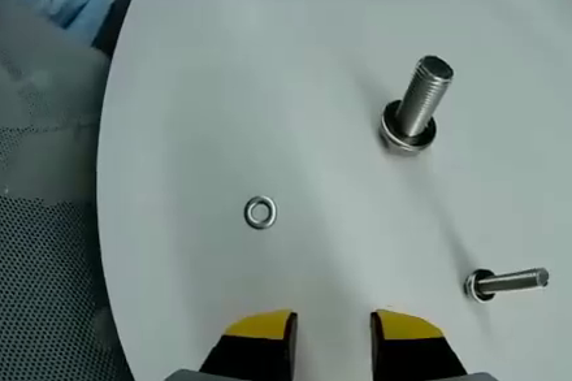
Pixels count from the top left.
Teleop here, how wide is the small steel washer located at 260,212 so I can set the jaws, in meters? 0.020 m.
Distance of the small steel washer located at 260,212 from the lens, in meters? 0.156 m.
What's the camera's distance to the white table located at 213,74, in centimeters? 19.5 cm.
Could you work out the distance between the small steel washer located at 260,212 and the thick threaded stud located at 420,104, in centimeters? 10.8 cm.
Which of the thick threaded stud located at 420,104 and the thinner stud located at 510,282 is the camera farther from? The thick threaded stud.
